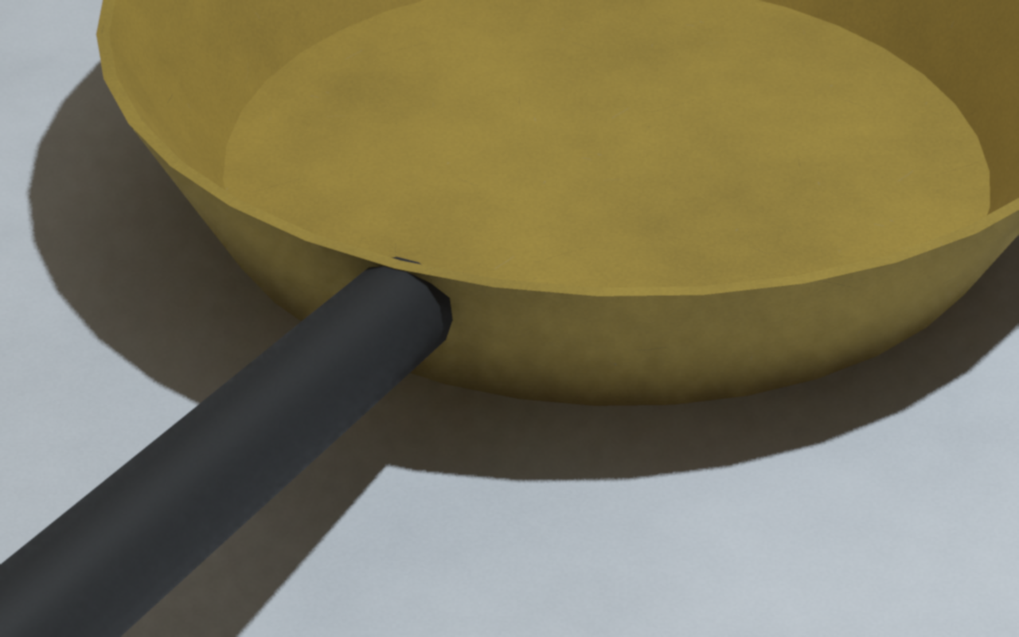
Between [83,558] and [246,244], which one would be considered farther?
[246,244]

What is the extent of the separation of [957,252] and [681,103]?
0.443ft

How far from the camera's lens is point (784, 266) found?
1.999 feet

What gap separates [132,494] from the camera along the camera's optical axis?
1.450 ft

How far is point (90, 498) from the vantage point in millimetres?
442

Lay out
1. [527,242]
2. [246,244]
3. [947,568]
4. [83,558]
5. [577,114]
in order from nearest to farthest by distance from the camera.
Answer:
[83,558] < [947,568] < [246,244] < [527,242] < [577,114]

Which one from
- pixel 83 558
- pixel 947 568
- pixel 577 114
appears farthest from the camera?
pixel 577 114

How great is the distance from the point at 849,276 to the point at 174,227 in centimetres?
17.5

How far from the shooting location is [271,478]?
18.58 inches

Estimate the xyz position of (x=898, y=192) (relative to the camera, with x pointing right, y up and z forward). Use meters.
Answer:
(0.093, 0.030, 0.636)

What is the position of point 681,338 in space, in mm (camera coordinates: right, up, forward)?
(35, -4, 544)

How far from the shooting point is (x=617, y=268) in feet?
2.00

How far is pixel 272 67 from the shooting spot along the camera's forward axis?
68.0cm

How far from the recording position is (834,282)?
1.756ft

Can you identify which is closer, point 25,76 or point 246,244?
point 246,244

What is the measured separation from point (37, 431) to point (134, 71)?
9.7cm

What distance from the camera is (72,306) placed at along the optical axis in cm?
60.1

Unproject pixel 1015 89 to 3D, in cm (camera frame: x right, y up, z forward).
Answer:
(12.4, 5.6, 65.0)

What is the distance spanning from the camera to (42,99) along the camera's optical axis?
2.219ft

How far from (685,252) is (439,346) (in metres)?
0.08

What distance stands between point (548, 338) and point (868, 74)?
0.17 m

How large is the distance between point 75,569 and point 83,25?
1.030 ft
